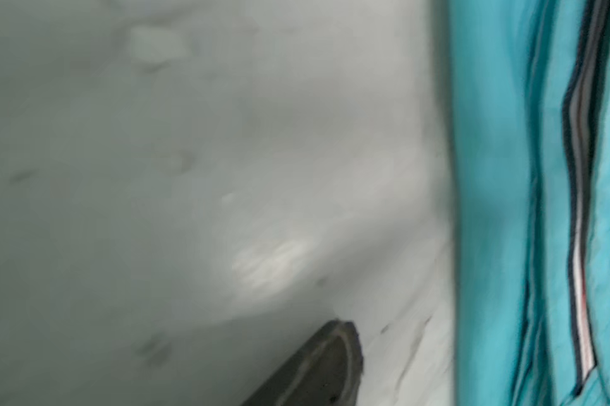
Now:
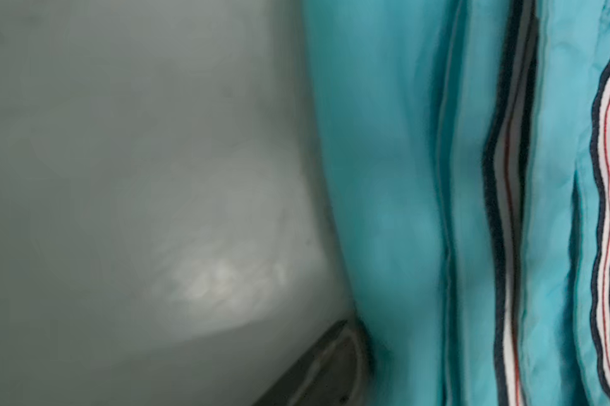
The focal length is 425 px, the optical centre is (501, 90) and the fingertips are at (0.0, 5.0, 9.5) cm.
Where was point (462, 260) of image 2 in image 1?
[546, 182]
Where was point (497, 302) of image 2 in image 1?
[571, 223]
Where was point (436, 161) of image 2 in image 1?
[528, 103]
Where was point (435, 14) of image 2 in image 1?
out of view
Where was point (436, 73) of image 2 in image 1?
[532, 32]
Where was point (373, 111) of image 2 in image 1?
[488, 59]
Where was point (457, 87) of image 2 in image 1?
[548, 42]
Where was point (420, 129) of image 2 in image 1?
[520, 76]
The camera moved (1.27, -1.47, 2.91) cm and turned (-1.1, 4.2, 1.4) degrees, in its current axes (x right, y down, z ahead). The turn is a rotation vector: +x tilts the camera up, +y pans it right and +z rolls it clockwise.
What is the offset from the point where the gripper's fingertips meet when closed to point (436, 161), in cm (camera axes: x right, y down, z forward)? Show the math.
Same point in image 1: (528, 103)
Lens distortion: small
Without the rotation = (528, 103) rotated by (1.1, -4.2, -1.4) degrees = (497, 95)
Shift in y = 95 - 161 = -66 px
Pixels from centre = 95 - 90 = 5 px
Depth = (focal length * move down - pixels from centre * move ahead) / shift = (425 * (-1.47) - 5 * 2.91) / (-66) = (-624.75 - 14.55) / (-66) = -639.3 / (-66) = 9.7 cm
Right of the camera = (x - centre x) * depth / focal length = (436 - 501) * 9.7 / 425 = -1.5 cm
Down from the camera = (y - centre y) * depth / focal length = (161 - 90) * 9.7 / 425 = 1.6 cm
Offset = (right, down, depth) - fingertips = (-1.5, 1.6, 9.7) - (0.0, 5.0, 9.5) = (-1.5, -3.4, 0.2) cm
Between the fingers? no
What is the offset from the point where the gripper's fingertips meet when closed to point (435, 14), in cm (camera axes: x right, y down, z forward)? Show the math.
Same point in image 1: out of view, so can't triangulate
Depth by eye ~ 8.8 cm
Right of the camera = (x - centre x) * depth / focal length = (435 - 501) * 8.8 / 425 = -1.4 cm
Down from the camera = (y - centre y) * depth / focal length = (14 - 90) * 8.8 / 425 = -1.6 cm
Offset = (right, down, depth) - fingertips = (-1.4, -1.6, 8.8) - (0.0, 5.0, 9.5) = (-1.4, -6.6, -0.7) cm
Between the fingers? no
